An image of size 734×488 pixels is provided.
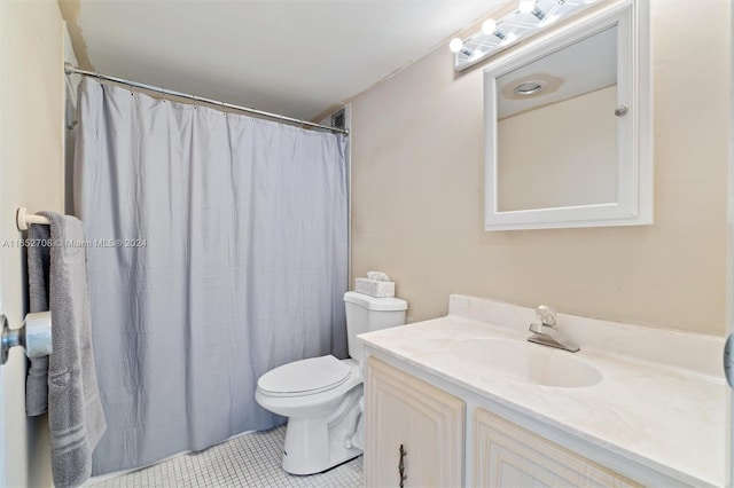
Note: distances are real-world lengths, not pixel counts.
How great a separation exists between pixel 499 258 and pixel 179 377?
67.4 inches

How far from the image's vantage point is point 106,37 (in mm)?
1529

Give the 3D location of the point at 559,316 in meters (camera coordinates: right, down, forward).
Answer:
(0.67, 0.25, 1.11)

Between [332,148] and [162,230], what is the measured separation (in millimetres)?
1147

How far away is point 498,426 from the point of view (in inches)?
29.2

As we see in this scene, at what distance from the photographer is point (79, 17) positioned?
1383 millimetres

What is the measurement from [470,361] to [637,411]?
20.0 inches

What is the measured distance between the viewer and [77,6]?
1312mm

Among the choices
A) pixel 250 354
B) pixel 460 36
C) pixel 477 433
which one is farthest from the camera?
pixel 250 354

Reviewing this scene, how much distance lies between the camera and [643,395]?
2.42ft

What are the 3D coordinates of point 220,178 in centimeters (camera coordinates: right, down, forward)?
(-84, -38, 184)

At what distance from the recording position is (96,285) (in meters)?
1.53

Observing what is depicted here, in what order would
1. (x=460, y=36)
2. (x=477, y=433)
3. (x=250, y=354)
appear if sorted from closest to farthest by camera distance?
(x=477, y=433)
(x=460, y=36)
(x=250, y=354)

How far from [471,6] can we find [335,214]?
1354 millimetres

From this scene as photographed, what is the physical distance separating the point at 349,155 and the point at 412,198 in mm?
740

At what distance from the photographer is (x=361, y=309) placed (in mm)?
1811

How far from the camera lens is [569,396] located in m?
0.73

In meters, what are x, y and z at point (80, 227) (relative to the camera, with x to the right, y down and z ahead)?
(-1.07, -0.06, 1.20)

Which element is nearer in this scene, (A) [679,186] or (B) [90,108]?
(A) [679,186]

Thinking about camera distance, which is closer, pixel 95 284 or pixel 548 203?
pixel 548 203

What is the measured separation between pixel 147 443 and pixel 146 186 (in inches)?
51.5

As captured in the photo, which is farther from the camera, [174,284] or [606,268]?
[174,284]

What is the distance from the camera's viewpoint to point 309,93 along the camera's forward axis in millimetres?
2107
